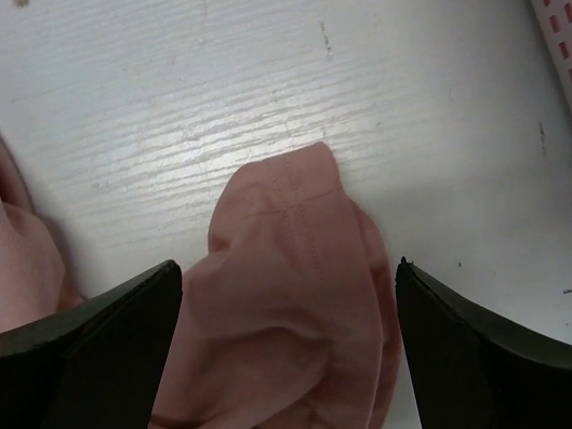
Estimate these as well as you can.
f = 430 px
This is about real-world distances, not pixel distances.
[request] need distance the spot at 209,101 to the spot at 420,27
[reply] 9.4 cm
[request] Depth ordering question: the spot at 50,215 in front of the spot at 524,405 relative to the camera?
[reply] Nope
[request] is the spot at 209,101 closer than 8 cm to the camera
[reply] Nope
[request] 10 cm — is the spot at 176,116 closer than that to the camera?
[reply] Nope
[request] I want to know how far the spot at 52,202 is from the camera.
[reply] 18.6 cm
[request] What distance is the spot at 420,27 from the camera at?
[reply] 17.7 cm
